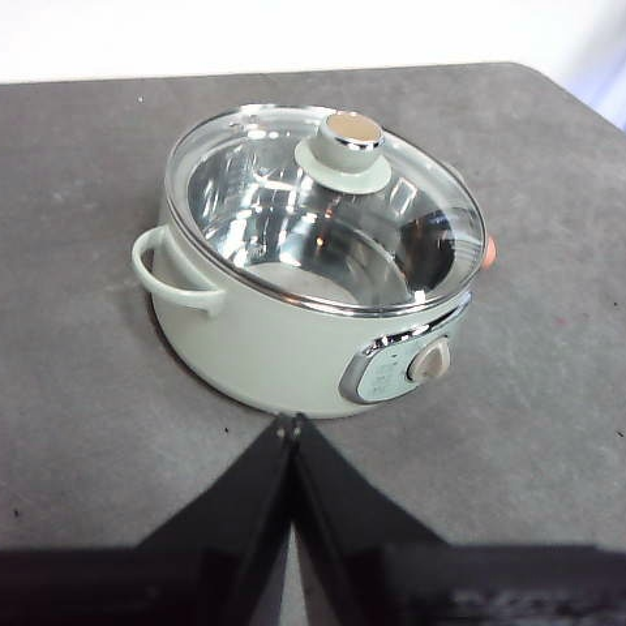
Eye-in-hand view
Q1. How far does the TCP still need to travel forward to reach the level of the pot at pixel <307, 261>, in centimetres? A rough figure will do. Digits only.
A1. 42

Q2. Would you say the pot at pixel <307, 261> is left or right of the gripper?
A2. right

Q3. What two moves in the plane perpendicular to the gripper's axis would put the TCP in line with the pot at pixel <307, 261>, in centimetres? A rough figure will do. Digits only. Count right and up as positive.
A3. [2, -8]

